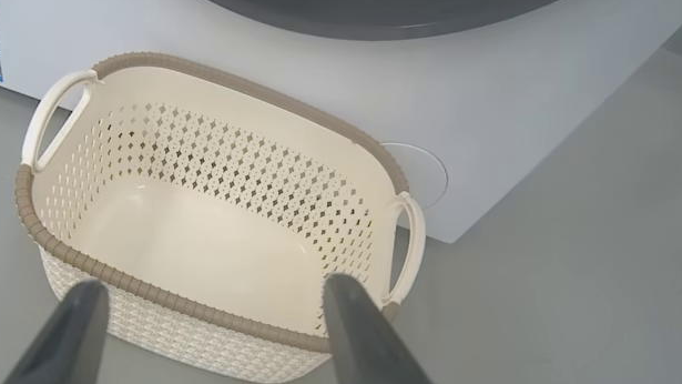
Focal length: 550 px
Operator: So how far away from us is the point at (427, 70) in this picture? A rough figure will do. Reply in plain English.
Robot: Depth: 448 mm.
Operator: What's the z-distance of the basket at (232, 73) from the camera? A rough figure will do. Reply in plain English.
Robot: The camera is 460 mm from the basket at (232, 73).
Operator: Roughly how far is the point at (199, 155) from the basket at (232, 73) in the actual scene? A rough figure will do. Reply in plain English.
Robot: approx 93 mm
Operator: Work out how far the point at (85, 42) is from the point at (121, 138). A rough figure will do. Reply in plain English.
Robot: Somewhere around 89 mm.
